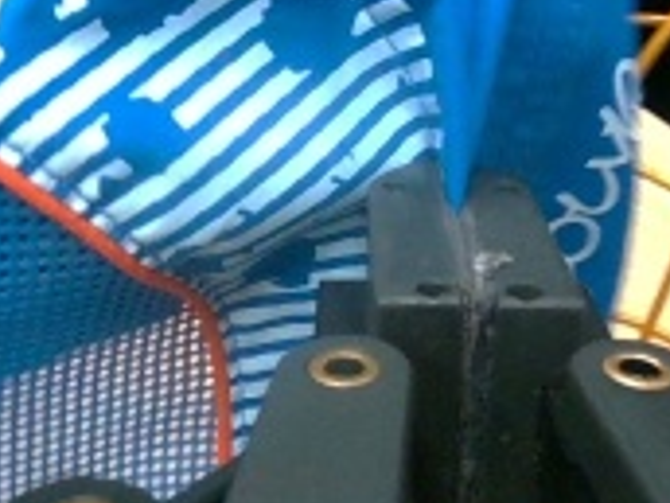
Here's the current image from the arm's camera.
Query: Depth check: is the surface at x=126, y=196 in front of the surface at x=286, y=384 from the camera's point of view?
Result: No
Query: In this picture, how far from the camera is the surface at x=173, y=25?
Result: ~3.8 inches
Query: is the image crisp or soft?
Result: soft and low-res, a bit blurry
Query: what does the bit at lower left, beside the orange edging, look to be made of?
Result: mesh fabric
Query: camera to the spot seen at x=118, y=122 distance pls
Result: ~4.6 inches
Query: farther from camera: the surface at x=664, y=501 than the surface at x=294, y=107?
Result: No
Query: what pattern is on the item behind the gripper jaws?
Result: broken blue and white stripes
